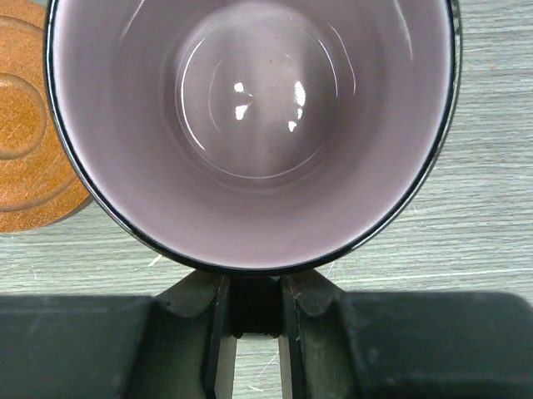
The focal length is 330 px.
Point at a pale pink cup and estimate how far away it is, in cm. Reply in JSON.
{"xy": [252, 135], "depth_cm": 14.1}
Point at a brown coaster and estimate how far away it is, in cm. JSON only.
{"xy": [42, 190], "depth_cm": 15.6}
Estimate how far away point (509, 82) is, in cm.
16.8
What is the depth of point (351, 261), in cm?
17.3
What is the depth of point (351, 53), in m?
0.108
